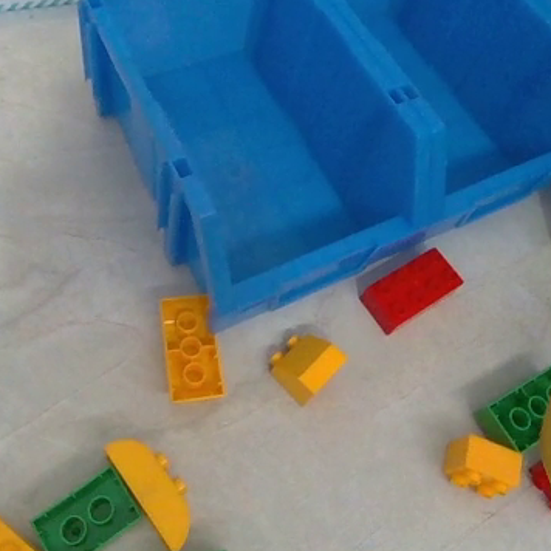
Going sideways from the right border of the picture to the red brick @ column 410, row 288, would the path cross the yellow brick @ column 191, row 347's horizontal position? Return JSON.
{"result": "no"}
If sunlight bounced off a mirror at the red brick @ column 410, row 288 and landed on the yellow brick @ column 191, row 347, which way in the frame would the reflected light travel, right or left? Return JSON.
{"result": "left"}
